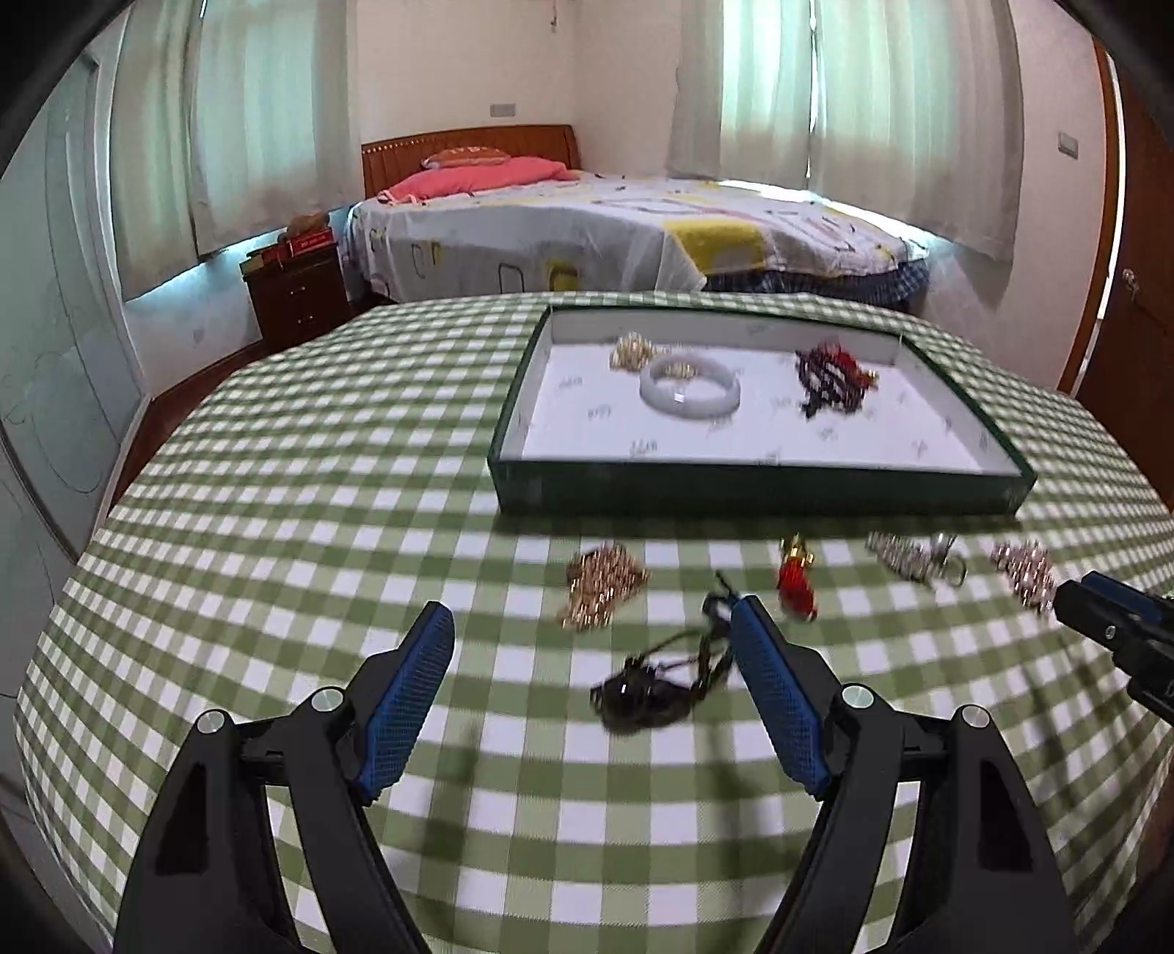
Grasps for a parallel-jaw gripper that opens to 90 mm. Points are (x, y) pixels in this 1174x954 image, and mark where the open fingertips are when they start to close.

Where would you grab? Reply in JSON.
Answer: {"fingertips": [[764, 601], [830, 578]]}

